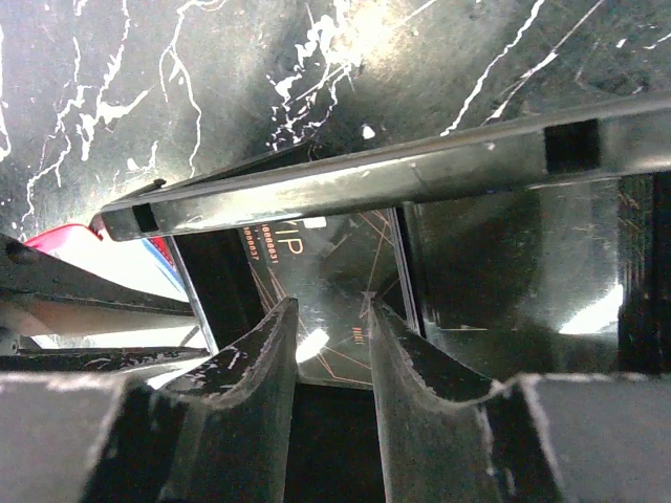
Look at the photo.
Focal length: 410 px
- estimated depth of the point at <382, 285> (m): 0.152
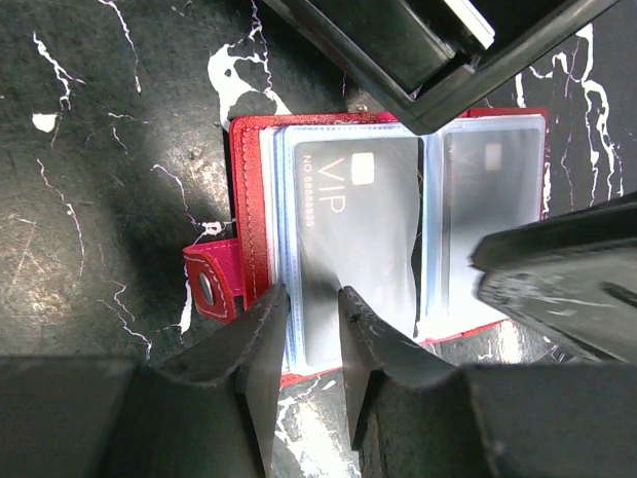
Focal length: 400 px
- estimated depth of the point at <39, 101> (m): 0.113
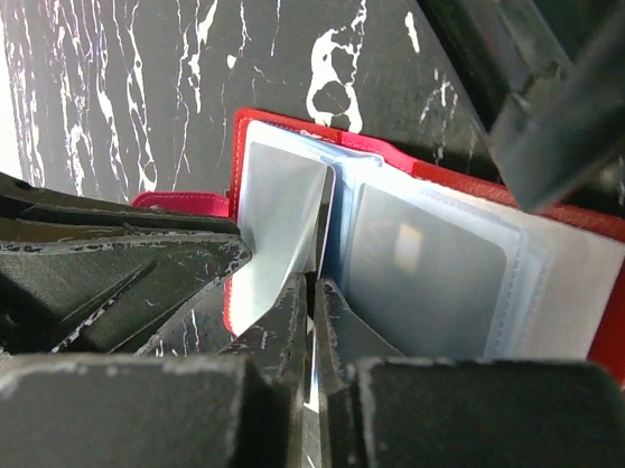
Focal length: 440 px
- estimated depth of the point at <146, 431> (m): 0.031
